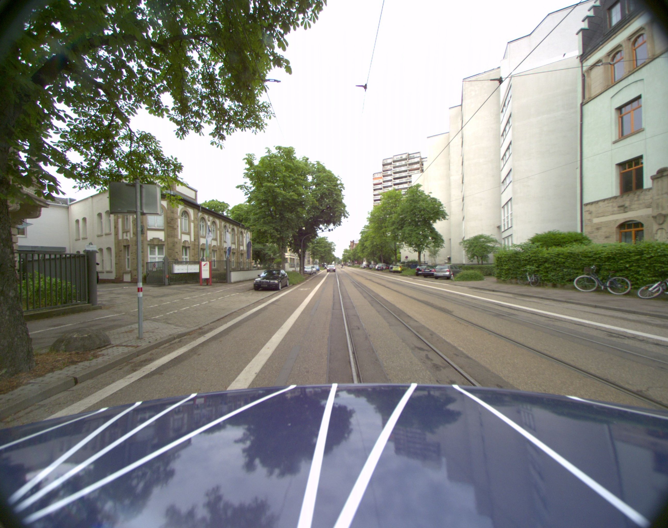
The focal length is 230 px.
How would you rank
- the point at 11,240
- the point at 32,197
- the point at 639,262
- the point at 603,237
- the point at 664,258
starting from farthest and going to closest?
the point at 603,237 → the point at 11,240 → the point at 639,262 → the point at 664,258 → the point at 32,197

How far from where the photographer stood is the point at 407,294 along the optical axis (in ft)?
40.3

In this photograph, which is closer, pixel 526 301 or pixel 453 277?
pixel 526 301

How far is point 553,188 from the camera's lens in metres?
21.6

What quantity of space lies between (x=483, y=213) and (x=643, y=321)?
27.1m

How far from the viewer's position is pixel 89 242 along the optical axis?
24.9 metres

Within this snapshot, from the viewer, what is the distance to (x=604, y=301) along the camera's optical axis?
8.85 m

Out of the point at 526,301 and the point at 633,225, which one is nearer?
the point at 526,301

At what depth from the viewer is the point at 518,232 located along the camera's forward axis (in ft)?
74.8

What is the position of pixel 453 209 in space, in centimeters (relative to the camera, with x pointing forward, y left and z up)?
(3649, -1841, 891)

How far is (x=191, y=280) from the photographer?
765 inches

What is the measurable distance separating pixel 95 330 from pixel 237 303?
5093 millimetres

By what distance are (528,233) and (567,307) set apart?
1781 cm

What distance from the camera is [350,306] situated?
9.13 metres

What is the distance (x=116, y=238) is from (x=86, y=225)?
852 centimetres

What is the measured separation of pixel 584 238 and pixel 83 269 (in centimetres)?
2340

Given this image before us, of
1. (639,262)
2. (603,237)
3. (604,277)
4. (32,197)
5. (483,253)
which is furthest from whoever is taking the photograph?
(483,253)

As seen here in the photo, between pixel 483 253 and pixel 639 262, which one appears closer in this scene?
pixel 639 262

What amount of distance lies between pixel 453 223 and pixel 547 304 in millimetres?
30404

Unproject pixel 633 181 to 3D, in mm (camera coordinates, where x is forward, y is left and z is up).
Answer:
(13839, -17586, 5030)

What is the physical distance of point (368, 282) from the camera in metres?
20.5

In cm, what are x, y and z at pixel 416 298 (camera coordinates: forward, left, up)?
(1087, -377, -146)

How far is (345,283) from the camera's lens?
19100 millimetres
